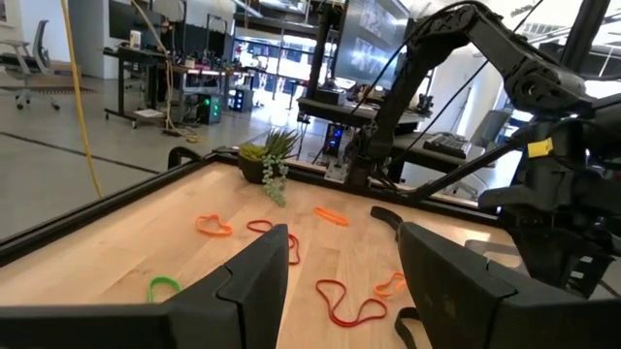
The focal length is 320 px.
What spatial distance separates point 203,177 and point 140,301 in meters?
0.379

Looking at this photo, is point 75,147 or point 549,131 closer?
point 549,131

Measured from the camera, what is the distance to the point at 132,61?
3.747 metres

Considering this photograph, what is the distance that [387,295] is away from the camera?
405 mm

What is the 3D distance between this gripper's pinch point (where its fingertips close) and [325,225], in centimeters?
46.2

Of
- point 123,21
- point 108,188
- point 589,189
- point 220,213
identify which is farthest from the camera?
point 123,21

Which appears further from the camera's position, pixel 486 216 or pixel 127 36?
pixel 127 36

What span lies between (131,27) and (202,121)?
1.521 metres

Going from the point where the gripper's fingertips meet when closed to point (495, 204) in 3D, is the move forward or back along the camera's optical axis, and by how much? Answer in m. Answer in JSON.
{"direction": "forward", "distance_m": 0.212}

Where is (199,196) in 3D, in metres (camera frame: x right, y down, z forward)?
(-0.209, 0.034, 0.579)

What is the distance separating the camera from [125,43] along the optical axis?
153.30 inches

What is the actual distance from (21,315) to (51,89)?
5713mm

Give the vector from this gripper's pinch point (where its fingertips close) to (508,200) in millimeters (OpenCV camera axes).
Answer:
(184, 3, 199)

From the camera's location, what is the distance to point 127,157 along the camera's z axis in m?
2.971

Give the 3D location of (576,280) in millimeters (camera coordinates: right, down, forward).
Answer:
(612, 238, 721)

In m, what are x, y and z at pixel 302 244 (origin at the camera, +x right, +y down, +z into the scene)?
(-0.016, 0.104, 0.487)

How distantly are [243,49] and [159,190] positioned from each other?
16.984ft

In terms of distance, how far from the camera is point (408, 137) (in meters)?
1.388

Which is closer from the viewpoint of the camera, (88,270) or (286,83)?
(88,270)

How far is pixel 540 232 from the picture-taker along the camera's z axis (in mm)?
328

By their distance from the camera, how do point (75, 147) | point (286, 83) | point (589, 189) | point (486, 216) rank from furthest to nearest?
1. point (286, 83)
2. point (75, 147)
3. point (486, 216)
4. point (589, 189)

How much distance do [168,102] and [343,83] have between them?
11.827 feet

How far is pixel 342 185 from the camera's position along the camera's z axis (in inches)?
30.05

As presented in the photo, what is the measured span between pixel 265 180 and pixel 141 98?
494.0cm

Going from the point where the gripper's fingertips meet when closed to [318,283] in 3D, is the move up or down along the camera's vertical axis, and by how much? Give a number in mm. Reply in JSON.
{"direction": "down", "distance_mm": 117}

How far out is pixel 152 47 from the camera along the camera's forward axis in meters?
3.963

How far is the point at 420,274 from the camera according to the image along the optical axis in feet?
0.289
